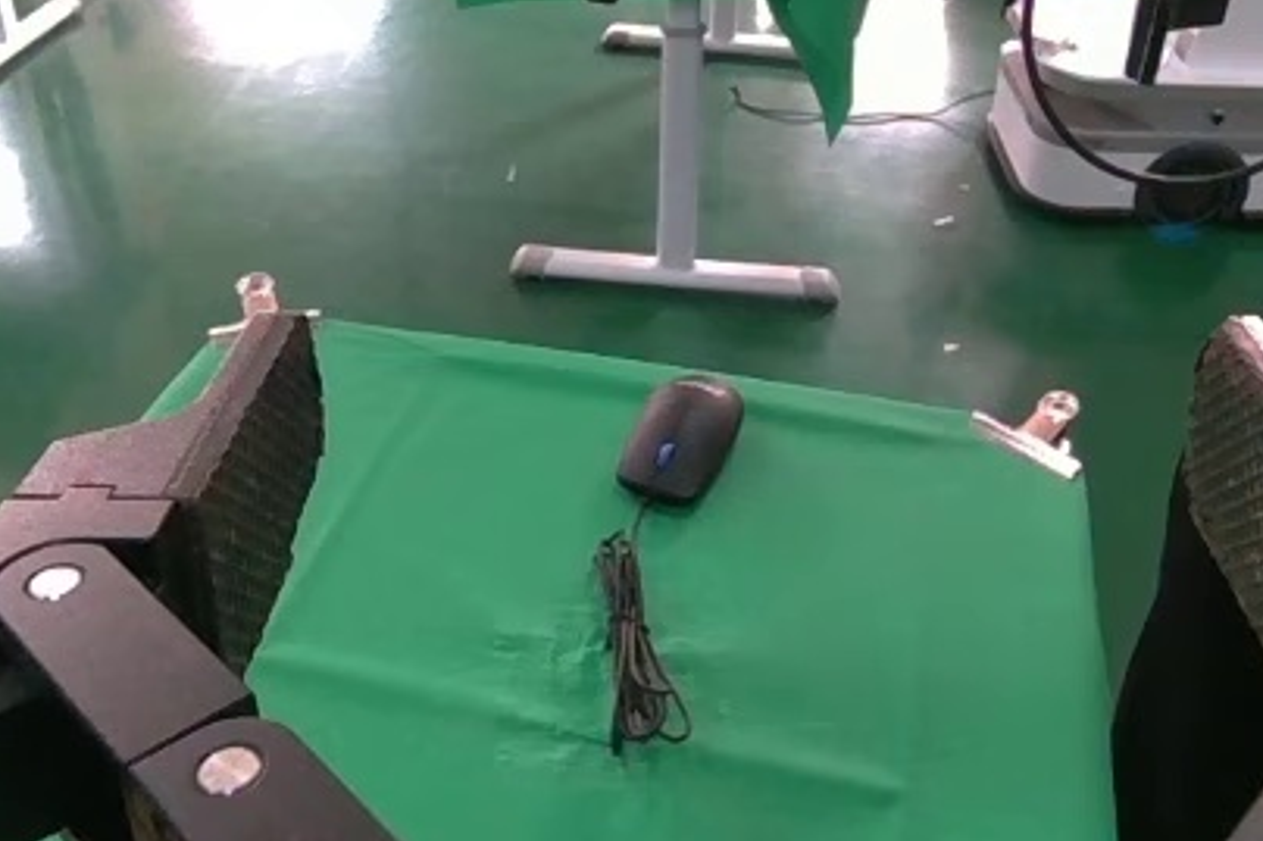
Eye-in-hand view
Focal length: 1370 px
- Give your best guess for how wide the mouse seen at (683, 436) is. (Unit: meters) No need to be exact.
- It measures about 0.06 m.
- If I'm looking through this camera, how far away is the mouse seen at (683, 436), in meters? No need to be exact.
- Roughly 0.86 m from the viewpoint.
